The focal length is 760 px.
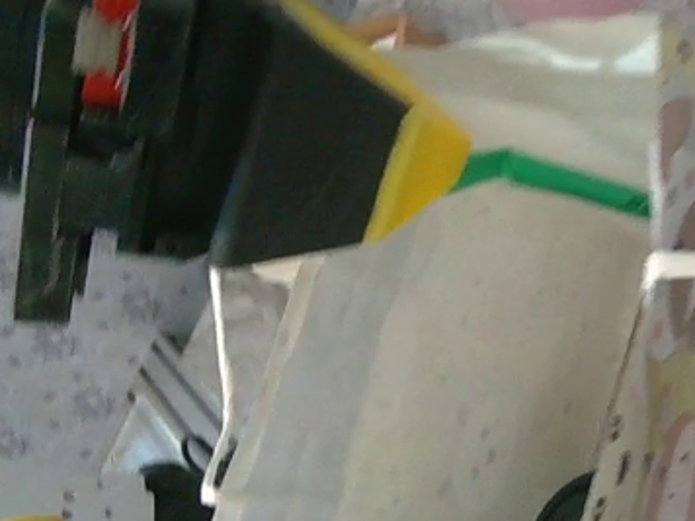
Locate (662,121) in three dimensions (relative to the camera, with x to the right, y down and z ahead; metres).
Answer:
(0.068, -0.030, 0.157)

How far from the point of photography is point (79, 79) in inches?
5.22

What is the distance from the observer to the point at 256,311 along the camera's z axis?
2.388 ft

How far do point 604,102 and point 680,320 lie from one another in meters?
0.07

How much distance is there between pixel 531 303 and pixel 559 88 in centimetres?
13.0

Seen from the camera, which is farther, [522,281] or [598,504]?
[522,281]

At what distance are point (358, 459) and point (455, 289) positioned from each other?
73 millimetres

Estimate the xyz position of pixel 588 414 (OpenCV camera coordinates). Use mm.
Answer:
(119, 76, 364)

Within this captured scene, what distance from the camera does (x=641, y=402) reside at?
15.9 cm

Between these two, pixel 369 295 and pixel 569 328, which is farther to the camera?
pixel 569 328

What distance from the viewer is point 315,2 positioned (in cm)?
81.3

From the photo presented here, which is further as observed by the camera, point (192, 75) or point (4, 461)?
point (4, 461)

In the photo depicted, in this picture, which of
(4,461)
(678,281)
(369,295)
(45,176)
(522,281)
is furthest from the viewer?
(4,461)

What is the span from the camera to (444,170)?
0.19 m

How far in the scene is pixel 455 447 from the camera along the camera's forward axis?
0.30 metres

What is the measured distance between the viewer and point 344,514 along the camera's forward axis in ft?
0.87

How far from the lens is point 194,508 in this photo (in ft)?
1.75

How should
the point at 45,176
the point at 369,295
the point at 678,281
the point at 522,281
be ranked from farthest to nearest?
the point at 522,281 > the point at 369,295 > the point at 678,281 > the point at 45,176

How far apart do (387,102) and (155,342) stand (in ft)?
2.39

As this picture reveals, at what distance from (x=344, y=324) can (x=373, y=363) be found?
0.02 m

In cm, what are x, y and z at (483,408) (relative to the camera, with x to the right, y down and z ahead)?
(5.6, 6.1, 31.1)

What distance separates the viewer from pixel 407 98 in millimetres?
167

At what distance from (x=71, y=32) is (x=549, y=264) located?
24.1cm
